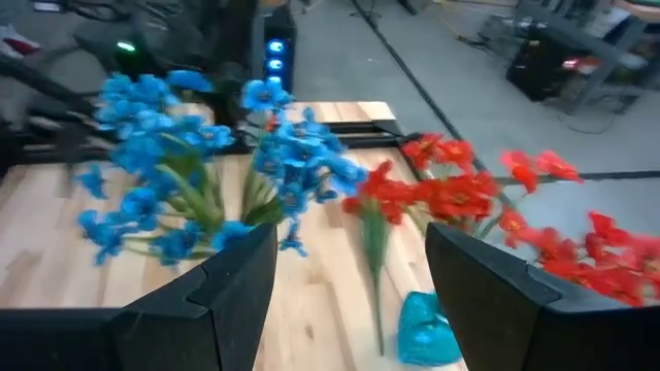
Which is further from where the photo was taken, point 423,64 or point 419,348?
point 423,64

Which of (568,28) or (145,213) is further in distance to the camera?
(568,28)

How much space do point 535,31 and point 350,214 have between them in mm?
3137

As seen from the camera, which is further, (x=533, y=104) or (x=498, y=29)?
(x=498, y=29)

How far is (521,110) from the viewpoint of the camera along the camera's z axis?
2.769 m

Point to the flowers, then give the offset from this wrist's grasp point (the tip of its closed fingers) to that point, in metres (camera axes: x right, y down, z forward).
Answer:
(308, 155), offset (-0.026, -0.039, 0.147)

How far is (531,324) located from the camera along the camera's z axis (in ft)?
0.201

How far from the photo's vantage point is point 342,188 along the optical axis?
268mm

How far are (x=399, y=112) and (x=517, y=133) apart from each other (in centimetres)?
90.3

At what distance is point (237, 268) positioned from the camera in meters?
0.072

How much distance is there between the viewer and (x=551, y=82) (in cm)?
277.0

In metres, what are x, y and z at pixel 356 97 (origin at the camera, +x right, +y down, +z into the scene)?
(0.210, -0.650, 2.570)

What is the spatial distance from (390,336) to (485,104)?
274.0 cm

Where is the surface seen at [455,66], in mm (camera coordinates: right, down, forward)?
(1219, -1118, 3223)

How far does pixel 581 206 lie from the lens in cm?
201.0

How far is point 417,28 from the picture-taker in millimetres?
3832

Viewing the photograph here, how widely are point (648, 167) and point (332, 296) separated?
3006mm

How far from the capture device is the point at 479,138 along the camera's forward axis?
238.6 centimetres
